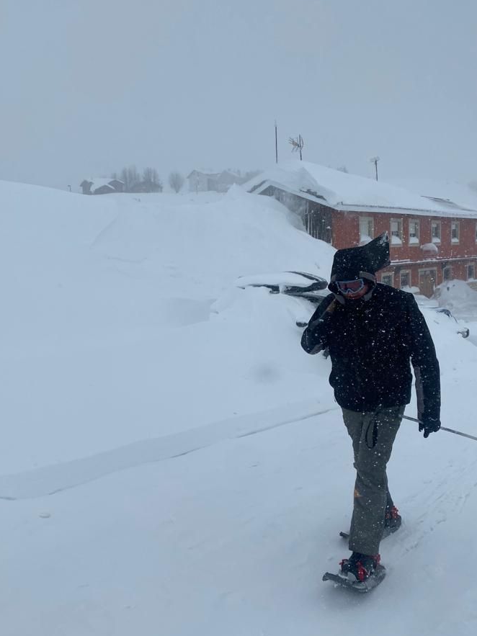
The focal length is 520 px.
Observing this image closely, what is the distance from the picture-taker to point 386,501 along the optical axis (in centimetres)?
304

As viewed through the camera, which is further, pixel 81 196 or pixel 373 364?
pixel 81 196

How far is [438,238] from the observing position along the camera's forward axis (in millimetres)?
26602

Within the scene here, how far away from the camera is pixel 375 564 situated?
9.16 ft

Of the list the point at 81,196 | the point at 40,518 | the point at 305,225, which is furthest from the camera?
the point at 305,225

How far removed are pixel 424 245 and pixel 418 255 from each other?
0.63m

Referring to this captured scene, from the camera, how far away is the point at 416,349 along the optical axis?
295cm

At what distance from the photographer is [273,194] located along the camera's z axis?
2295cm

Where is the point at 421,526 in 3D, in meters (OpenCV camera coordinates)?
(1.20, 1.37, 3.38)

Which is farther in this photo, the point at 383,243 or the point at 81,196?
the point at 81,196

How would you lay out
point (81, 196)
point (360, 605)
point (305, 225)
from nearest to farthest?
point (360, 605), point (81, 196), point (305, 225)

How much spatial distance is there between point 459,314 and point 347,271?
67.9ft

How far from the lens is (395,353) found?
9.61ft

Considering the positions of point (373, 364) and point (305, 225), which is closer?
point (373, 364)

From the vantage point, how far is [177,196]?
26922 millimetres

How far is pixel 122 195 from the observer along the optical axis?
18.4 metres

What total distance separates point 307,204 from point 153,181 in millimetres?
42958

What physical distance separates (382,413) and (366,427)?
0.39 ft

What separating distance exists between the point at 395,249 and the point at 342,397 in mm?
21982

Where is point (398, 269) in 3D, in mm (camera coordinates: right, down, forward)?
(7531, -2311, 24464)

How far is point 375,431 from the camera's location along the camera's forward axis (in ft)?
9.54

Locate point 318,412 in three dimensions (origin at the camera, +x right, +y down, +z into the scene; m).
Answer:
(0.92, 1.08, 5.91)

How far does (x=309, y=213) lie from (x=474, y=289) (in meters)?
14.0
